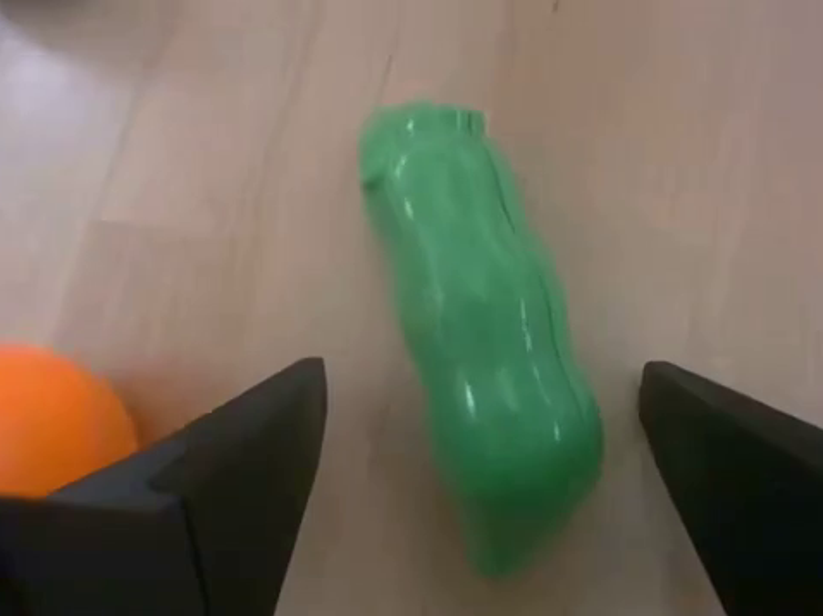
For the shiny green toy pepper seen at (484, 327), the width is 2.8cm.
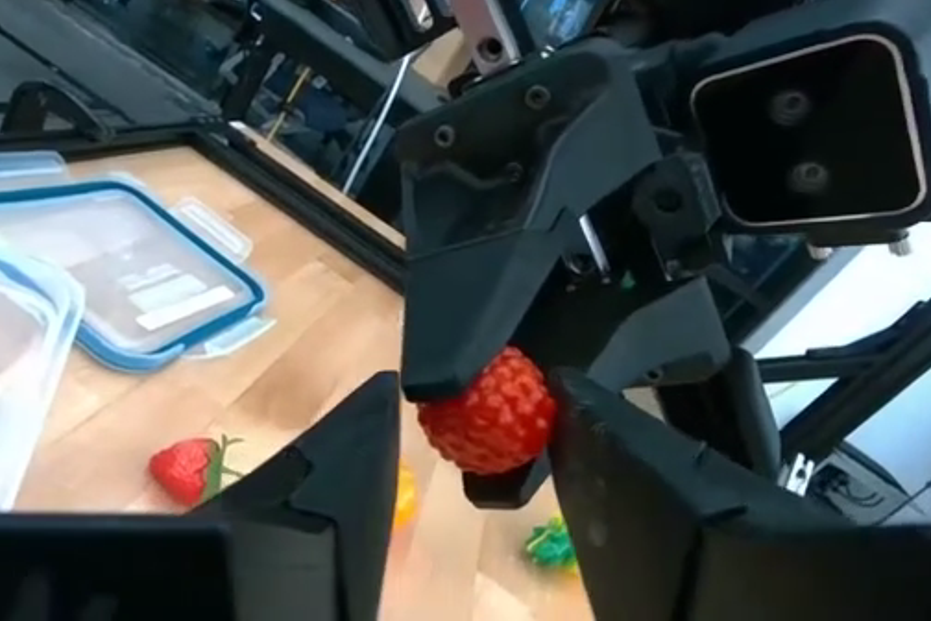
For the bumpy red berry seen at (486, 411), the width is 2.1cm.
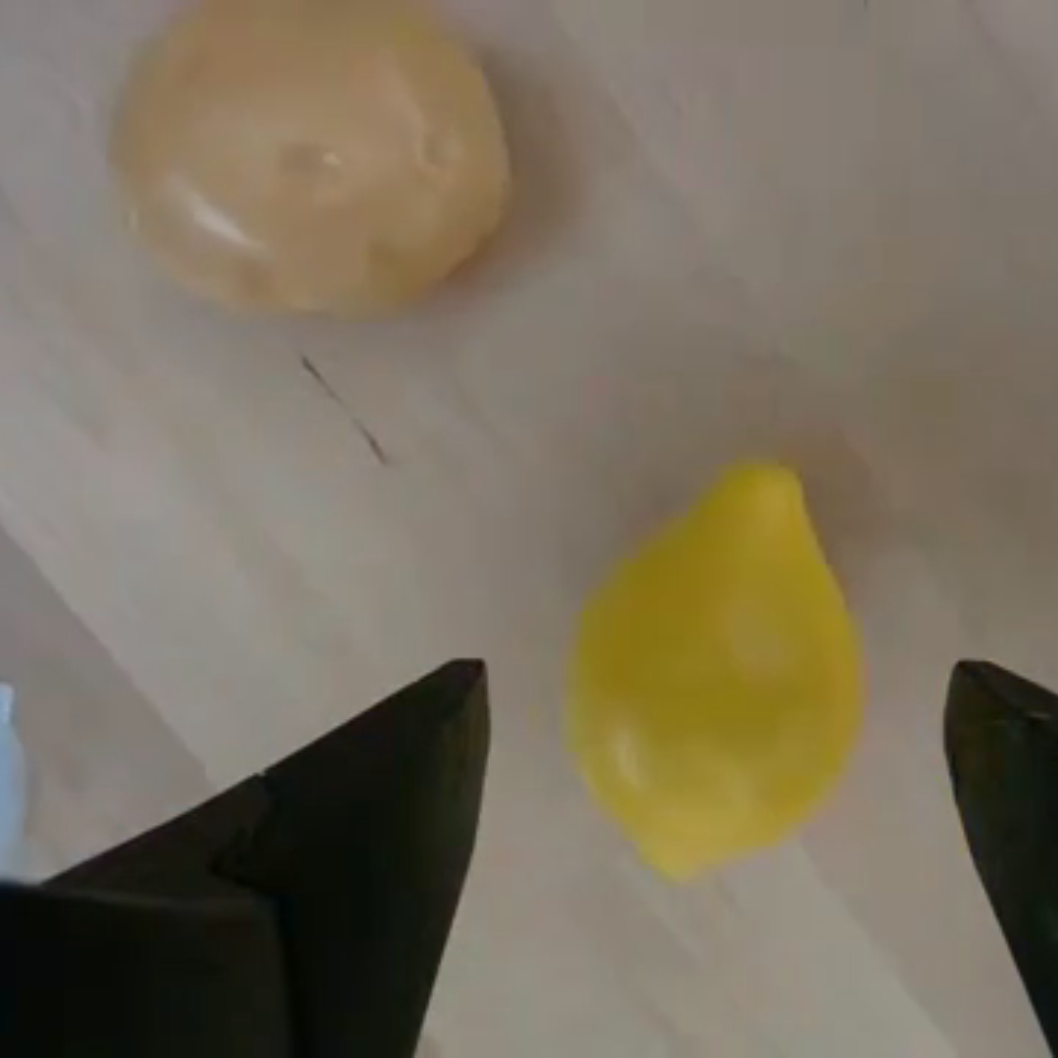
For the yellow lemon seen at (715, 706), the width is 4.2cm.
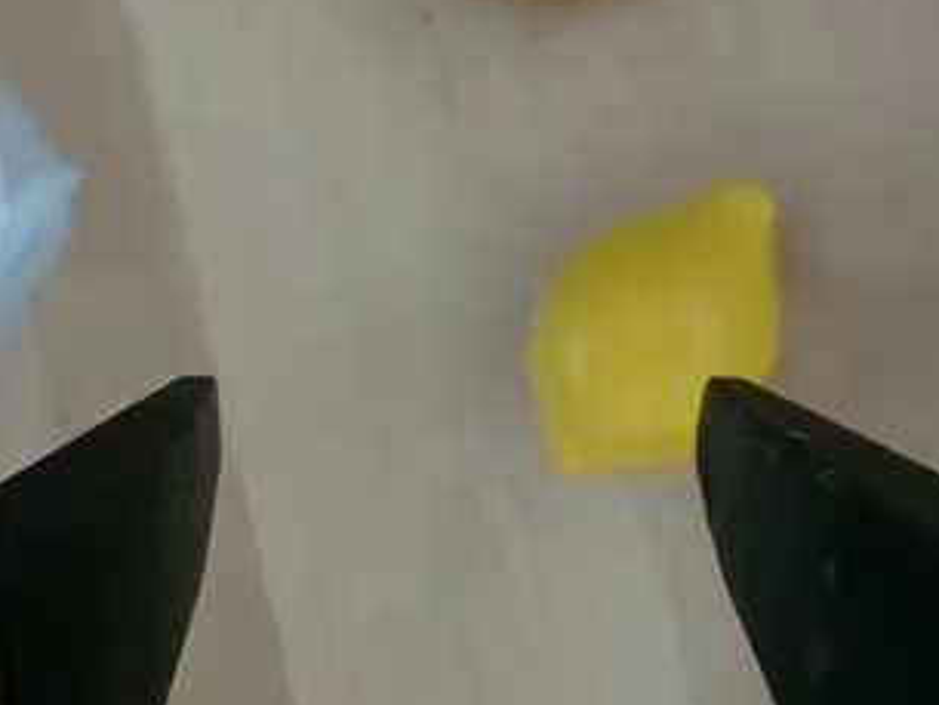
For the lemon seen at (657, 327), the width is 4.4cm.
